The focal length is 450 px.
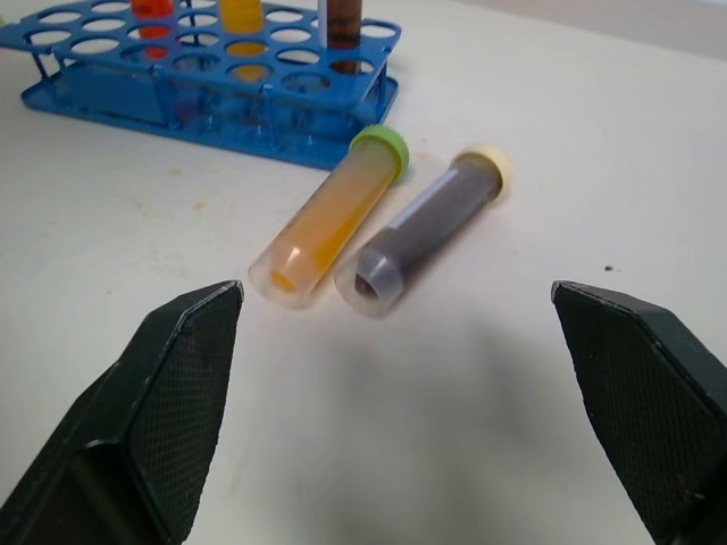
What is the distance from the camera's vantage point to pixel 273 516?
143 mm

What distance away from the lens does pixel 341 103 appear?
9.69 inches

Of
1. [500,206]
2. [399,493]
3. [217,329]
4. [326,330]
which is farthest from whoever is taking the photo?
[500,206]

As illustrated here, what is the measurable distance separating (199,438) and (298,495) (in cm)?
8.8

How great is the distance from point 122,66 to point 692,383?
1.006 feet

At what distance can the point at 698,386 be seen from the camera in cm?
6.0

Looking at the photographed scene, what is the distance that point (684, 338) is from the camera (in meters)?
0.068

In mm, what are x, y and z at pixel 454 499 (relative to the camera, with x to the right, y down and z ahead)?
(32, 74, 145)

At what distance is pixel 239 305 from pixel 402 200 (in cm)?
17.7

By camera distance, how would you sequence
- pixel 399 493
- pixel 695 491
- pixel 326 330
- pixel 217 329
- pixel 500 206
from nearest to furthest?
pixel 695 491
pixel 217 329
pixel 399 493
pixel 326 330
pixel 500 206

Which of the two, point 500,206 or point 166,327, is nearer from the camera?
point 166,327

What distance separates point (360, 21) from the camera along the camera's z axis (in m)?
0.285

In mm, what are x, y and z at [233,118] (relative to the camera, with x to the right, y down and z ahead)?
(-78, -97, 284)

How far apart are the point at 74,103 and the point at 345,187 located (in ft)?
0.674

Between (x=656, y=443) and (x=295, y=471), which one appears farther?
(x=295, y=471)

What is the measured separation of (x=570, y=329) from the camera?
0.307 ft

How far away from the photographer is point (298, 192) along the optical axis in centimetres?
26.3

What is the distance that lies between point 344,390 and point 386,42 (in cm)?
23.6

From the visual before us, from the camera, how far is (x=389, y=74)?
14.49 inches

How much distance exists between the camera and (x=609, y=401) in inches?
3.14

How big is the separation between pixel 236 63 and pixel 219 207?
0.311 ft

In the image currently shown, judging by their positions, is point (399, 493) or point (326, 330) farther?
point (326, 330)

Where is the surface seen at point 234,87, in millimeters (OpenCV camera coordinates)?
(-69, -104, 254)
